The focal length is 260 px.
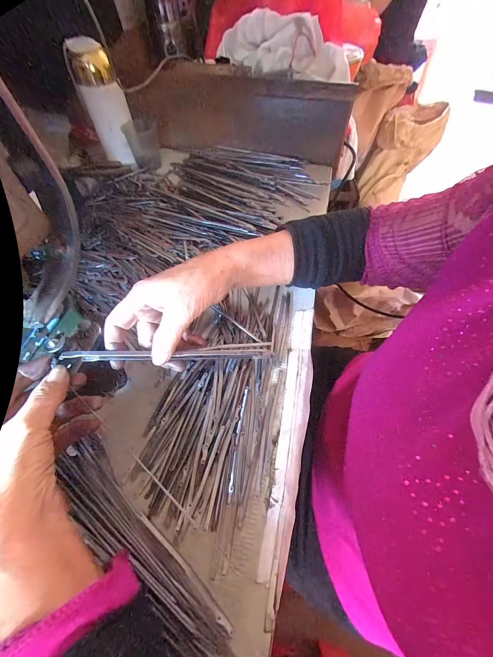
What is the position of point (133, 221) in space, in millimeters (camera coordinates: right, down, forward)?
(-166, -157, 383)

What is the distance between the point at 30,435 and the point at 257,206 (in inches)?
15.23

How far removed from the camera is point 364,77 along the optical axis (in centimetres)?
106.7

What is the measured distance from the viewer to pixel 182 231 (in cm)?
37.3

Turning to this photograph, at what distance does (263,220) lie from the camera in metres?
0.389

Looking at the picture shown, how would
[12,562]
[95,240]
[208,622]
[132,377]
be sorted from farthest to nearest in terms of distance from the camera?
[95,240], [132,377], [208,622], [12,562]

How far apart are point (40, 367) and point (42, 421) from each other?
2.36 inches

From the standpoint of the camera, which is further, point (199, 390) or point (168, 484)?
point (199, 390)

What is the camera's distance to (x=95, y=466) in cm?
22.6

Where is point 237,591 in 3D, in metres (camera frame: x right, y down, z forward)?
(-0.007, 0.185, 0.184)

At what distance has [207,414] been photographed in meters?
0.241

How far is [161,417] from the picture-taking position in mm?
247

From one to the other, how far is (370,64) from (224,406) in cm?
148.0

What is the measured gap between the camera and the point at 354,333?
2.097 feet

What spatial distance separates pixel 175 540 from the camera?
197 mm

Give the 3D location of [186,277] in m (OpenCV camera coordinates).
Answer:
(-0.051, -0.043, 0.224)

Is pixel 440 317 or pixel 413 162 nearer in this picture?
pixel 440 317

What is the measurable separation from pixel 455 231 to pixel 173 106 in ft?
1.740

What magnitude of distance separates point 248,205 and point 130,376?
0.304 meters

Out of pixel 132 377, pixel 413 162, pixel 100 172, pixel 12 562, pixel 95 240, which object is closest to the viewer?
pixel 12 562

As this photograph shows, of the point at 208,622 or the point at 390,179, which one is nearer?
the point at 208,622

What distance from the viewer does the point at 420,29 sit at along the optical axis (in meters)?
1.415

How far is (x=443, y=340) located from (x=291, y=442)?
14.8cm
